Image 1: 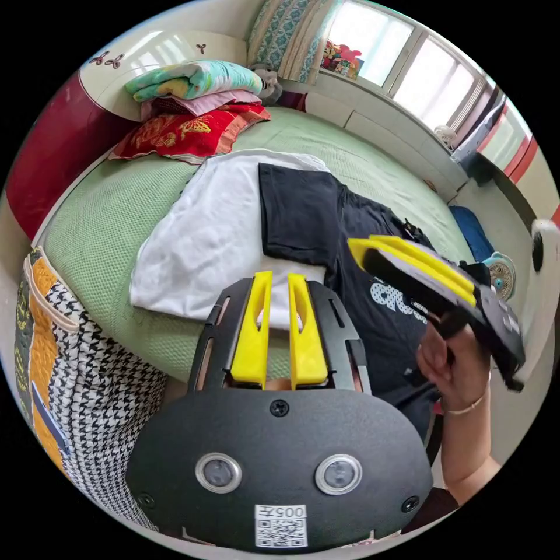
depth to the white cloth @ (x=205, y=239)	8 inches
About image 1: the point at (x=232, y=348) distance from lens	3 inches
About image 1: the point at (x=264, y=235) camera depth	9 inches
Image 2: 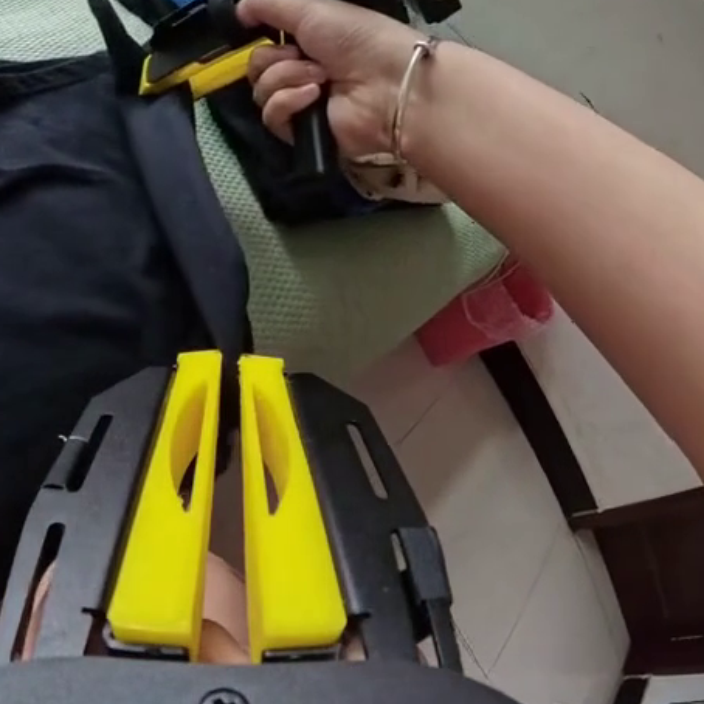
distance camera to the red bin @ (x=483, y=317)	38 inches
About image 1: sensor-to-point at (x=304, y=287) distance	4 inches
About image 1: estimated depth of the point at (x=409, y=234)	15 inches
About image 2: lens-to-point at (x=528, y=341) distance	47 inches
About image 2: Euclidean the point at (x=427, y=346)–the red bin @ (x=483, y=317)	7 inches
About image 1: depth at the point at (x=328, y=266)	9 inches
